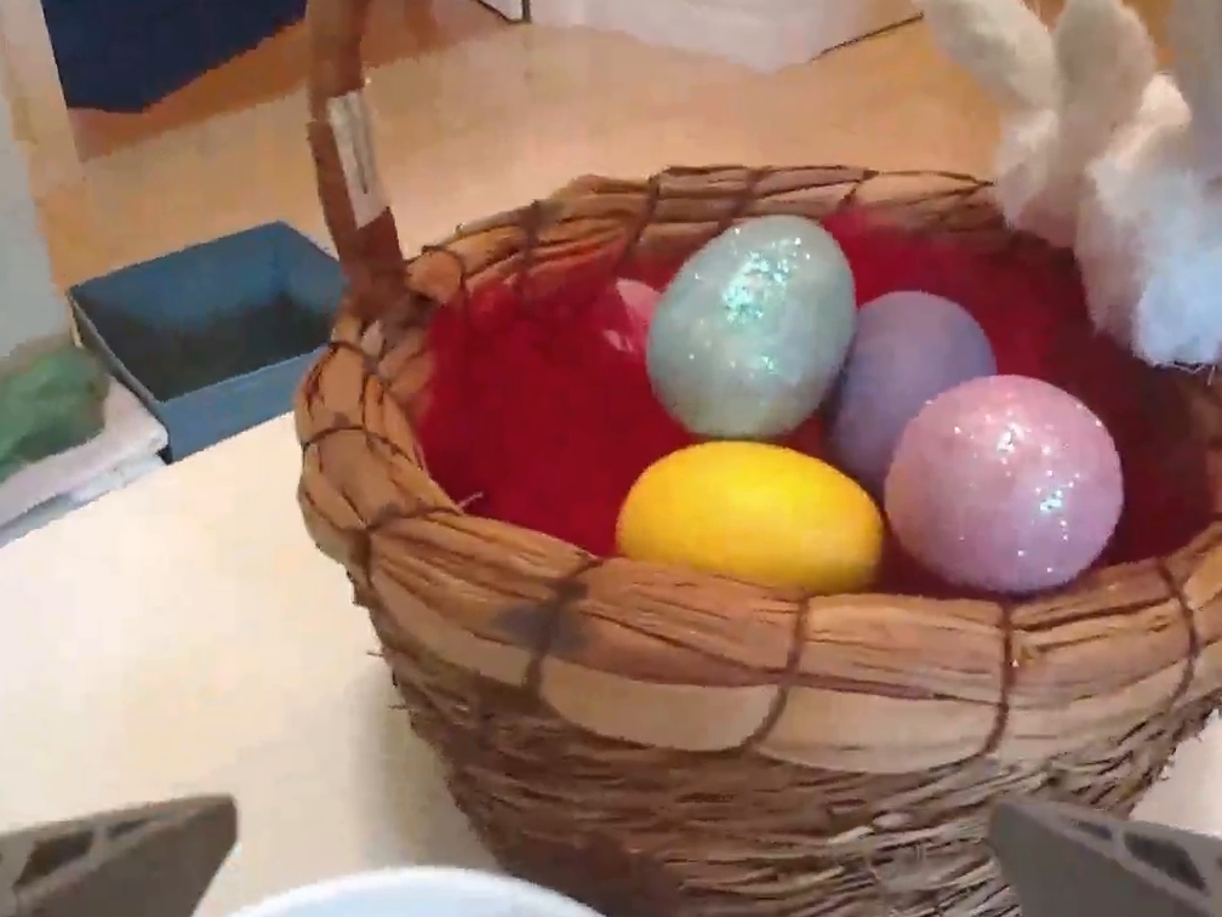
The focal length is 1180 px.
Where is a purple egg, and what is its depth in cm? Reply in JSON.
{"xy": [1004, 494], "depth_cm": 20.4}
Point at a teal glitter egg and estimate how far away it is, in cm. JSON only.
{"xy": [757, 318], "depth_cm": 23.6}
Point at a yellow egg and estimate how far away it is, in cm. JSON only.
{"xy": [757, 511], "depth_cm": 22.7}
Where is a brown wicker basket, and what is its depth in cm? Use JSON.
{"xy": [746, 769], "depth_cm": 21.1}
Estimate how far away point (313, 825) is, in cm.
32.0
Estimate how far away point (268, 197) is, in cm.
262.2
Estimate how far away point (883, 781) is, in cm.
21.0
